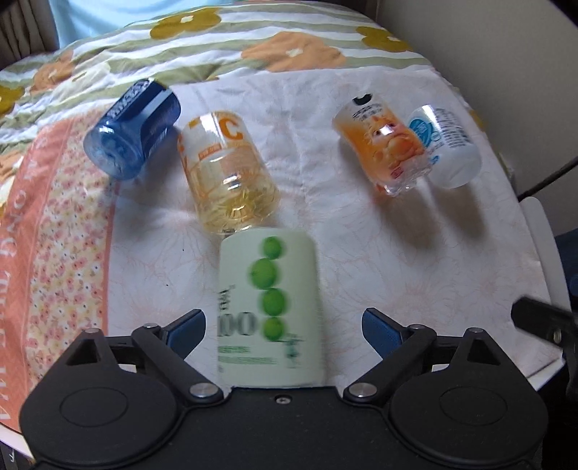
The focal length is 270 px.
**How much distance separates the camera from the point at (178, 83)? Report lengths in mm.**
roughly 544 millimeters

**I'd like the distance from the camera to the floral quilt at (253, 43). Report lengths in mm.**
roughly 612 millimeters

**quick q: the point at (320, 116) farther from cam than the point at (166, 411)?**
yes

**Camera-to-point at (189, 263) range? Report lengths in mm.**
roughly 198 millimeters

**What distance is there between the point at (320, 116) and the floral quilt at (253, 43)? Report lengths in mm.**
roughly 596 millimeters

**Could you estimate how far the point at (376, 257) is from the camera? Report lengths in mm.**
roughly 209 millimeters

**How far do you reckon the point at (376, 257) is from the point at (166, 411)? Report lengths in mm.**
roughly 192 millimeters

